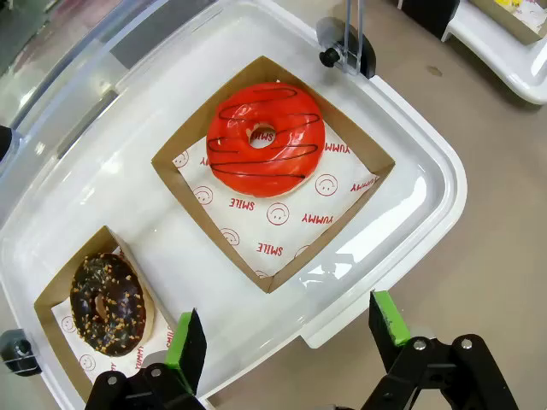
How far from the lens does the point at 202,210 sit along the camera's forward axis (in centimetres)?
24.7

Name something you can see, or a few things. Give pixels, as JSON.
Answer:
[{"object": "yellow donut", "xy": [506, 1]}]

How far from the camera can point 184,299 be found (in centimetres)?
24.5

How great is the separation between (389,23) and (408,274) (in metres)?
0.25

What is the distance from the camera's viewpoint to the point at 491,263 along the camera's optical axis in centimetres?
21.6

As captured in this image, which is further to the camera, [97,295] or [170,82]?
[170,82]

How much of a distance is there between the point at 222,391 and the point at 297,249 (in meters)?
0.14

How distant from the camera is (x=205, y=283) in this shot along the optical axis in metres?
0.24

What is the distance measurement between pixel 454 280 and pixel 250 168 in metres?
0.19

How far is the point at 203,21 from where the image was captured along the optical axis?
273 millimetres

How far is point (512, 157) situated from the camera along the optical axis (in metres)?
0.22

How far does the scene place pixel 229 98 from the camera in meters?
0.23

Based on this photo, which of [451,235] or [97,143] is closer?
[451,235]

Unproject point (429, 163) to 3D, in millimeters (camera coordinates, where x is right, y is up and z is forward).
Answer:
(122, 35, 218)

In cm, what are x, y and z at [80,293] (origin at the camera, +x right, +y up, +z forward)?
(-17.1, -7.5, 23.1)

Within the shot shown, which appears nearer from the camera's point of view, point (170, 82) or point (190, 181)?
point (190, 181)

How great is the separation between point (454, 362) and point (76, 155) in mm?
358

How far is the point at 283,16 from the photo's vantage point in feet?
0.84
